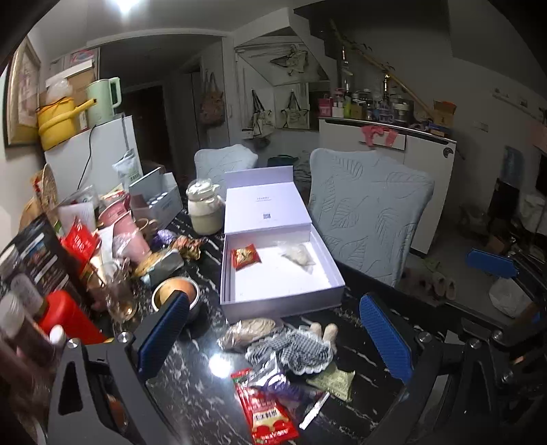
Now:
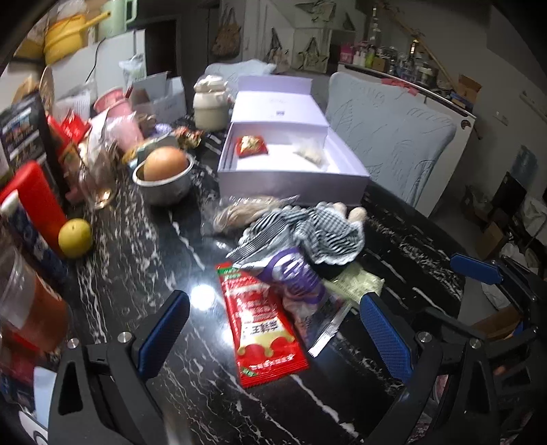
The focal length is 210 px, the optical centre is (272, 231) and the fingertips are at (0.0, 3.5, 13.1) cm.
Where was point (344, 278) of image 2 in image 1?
[322, 376]
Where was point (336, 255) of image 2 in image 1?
[313, 366]
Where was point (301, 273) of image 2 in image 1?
[285, 387]
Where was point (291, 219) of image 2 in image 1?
[278, 349]
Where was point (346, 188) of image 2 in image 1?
[326, 297]
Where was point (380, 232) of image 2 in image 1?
[358, 327]
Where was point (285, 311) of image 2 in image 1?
[280, 404]
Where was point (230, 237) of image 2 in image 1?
[238, 351]
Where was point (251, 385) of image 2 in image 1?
out of view
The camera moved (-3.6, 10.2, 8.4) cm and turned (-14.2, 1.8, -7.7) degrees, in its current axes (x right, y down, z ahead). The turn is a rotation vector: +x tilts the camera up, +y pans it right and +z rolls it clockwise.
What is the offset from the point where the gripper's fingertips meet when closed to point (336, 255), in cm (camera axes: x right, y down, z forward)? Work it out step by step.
Same point in image 1: (313, 366)
Lens distortion: too large to triangulate
Estimated depth ≈ 20.2 cm
Right of the camera ≈ 6.3 cm
Down from the camera ≈ 2.4 cm
From the fingertips = (right, down, depth) − fingertips = (6.3, 2.4, 20.2) − (0.0, 3.5, 13.1) = (6.3, -1.1, 7.1) cm
Between the fingers? no
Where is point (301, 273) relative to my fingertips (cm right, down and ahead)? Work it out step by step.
Same point in image 1: (285, 387)
Lens distortion: too large to triangulate
Estimated depth ≈ 16.3 cm
Right of the camera = (x − centre x) × depth / focal length = (301 − 272) × 16.3 / 210 = 2.3 cm
Down from the camera = (y − centre y) × depth / focal length = (273 − 231) × 16.3 / 210 = 3.3 cm
From the fingertips = (right, down, depth) − fingertips = (2.3, 3.3, 16.3) − (0.0, 3.5, 13.1) = (2.3, -0.2, 3.2) cm
Between the fingers? no
